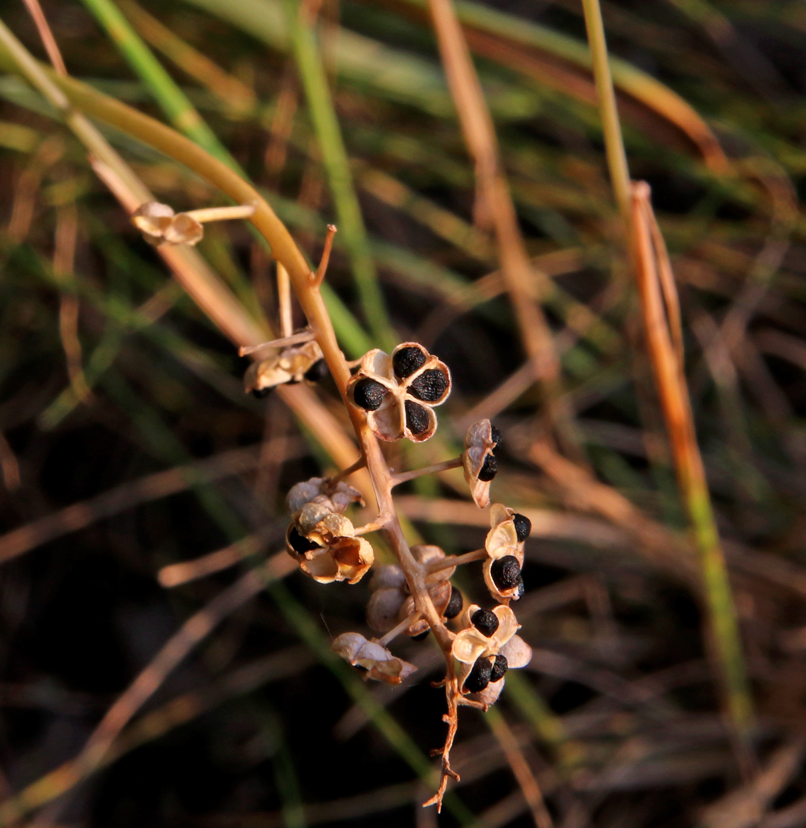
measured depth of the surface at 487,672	88 mm
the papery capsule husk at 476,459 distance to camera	89 mm
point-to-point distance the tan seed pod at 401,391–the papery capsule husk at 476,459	8 mm
